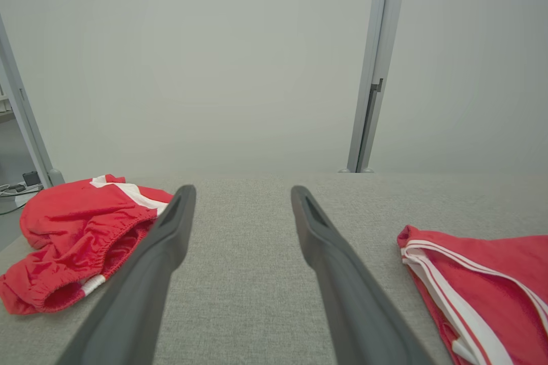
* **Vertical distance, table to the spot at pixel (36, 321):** 0.000 metres
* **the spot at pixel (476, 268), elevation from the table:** 0.027 metres
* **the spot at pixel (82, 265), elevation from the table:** 0.018 metres
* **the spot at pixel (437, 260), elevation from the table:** 0.026 metres
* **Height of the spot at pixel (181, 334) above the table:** 0.000 metres
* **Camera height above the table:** 0.203 metres
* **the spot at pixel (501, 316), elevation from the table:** 0.019 metres
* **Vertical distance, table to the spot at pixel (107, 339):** 0.150 metres
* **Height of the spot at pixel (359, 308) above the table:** 0.149 metres
